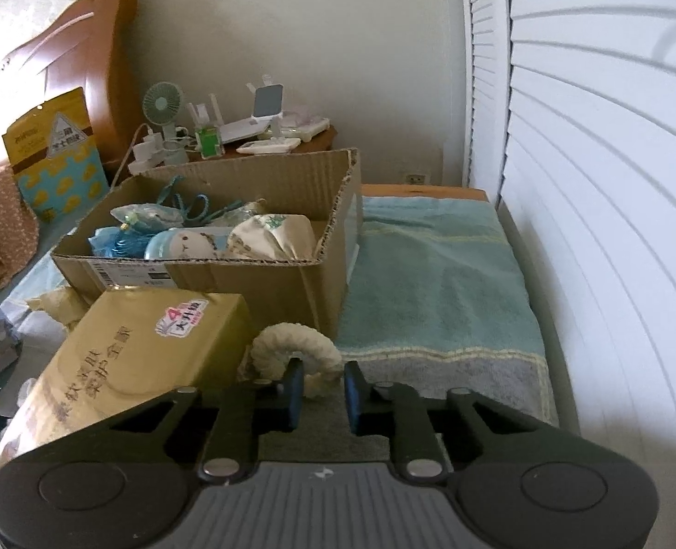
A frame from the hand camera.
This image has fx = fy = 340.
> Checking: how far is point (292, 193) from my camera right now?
28.7 centimeters.
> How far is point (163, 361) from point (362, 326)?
12.0 centimeters.
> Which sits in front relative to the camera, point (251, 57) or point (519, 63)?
Point (519, 63).
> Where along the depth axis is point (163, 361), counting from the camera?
12.4 centimeters.
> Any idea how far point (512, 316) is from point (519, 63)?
23.8 centimeters.
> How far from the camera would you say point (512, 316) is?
19.9 centimeters.
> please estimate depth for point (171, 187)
30.5 centimeters.
